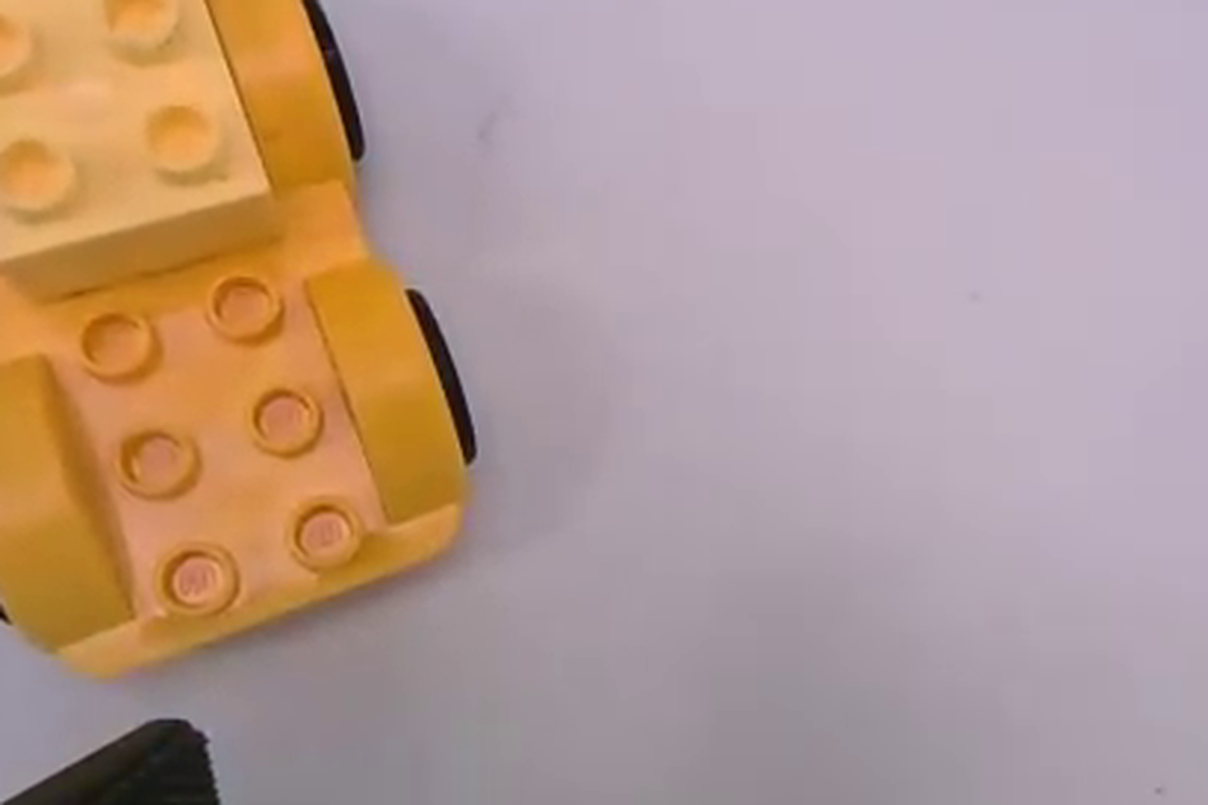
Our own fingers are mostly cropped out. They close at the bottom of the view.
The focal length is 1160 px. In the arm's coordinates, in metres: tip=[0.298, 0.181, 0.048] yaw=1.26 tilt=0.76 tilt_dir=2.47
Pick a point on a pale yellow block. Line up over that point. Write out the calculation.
Pale yellow block: pixel (81, 84)
Where the gripper would land: (592, 719)
Offset right in the image ~ -0.069 m
Offset up in the image ~ 0.074 m
Image right, in the arm's axes = (cos(yaw), sin(yaw)) = (cos(1.26), sin(1.26)) = (0.306, 0.952)
Image up, in the arm's axes = (-sin(yaw), cos(yaw)) = (-0.952, 0.306)
Move = offset right * image right + offset up * image up = -0.069 * (0.306, 0.952) + 0.074 * (-0.952, 0.306) = (-0.092, -0.043) m
Goal = tip + move = (0.298, 0.181) + (-0.092, -0.043) = (0.206, 0.138) m
Length of the move = sqrt((-0.092)**2 + (-0.043)**2) = 0.102 m
Lined up to begin with (within 0.02 m)? 0.102 >= 0.02, so no
